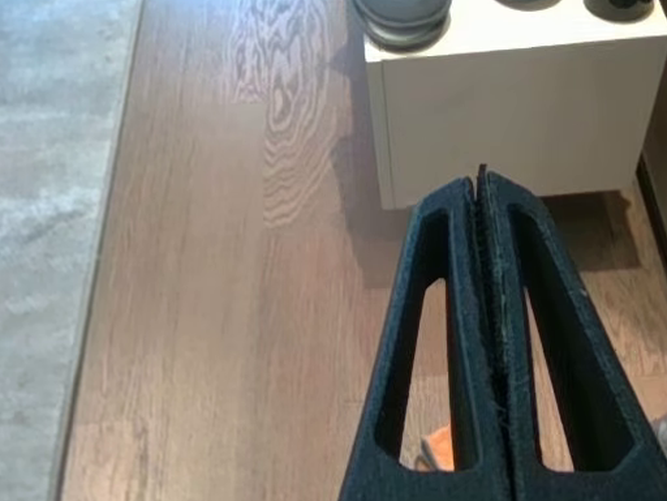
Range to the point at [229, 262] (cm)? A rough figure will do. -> Maybe 137 centimetres.
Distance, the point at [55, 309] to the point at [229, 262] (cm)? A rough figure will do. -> Best guess: 28 centimetres.
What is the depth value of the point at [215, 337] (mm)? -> I'd estimate 1294 millimetres.
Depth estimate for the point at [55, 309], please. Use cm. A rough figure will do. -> Somewhere near 135 centimetres.
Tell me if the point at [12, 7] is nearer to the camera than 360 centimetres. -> yes
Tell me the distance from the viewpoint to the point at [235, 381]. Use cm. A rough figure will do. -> Looks like 124 centimetres.
